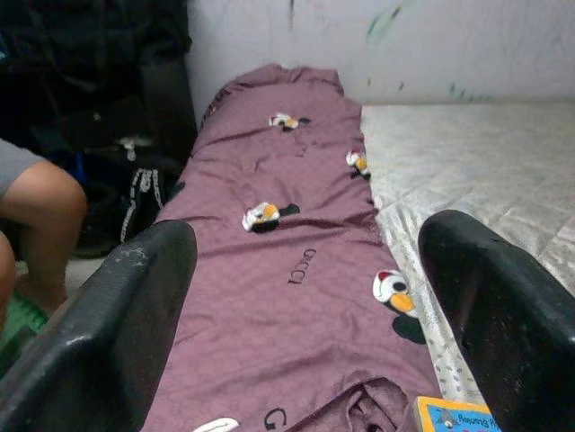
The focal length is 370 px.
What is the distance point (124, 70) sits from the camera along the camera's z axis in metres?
0.98

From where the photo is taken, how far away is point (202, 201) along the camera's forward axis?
805mm

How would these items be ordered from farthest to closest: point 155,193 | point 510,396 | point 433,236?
point 155,193, point 433,236, point 510,396

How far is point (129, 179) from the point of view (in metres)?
1.13

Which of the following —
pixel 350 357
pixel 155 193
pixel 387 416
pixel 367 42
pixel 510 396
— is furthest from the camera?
pixel 367 42

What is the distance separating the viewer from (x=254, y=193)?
2.662ft

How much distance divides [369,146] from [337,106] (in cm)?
20.2

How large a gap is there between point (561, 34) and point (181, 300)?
158.7 centimetres

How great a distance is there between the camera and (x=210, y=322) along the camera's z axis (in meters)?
0.52

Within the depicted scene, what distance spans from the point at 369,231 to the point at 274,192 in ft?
0.78

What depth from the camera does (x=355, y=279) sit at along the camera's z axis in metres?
0.58

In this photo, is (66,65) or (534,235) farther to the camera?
(66,65)

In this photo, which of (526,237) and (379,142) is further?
(379,142)

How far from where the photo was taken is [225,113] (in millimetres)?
1141

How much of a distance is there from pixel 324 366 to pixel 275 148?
0.65 meters

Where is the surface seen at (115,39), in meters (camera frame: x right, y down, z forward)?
(-0.430, -0.440, 0.908)

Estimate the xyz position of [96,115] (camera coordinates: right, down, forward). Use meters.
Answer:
(-0.553, -0.289, 1.052)

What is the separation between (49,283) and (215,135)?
22.59 inches

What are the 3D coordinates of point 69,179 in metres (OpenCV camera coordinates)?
(-0.489, -0.082, 0.818)

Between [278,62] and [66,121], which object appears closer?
[66,121]

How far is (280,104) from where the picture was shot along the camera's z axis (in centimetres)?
116.8

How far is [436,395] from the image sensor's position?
0.43 m

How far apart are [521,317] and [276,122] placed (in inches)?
42.87
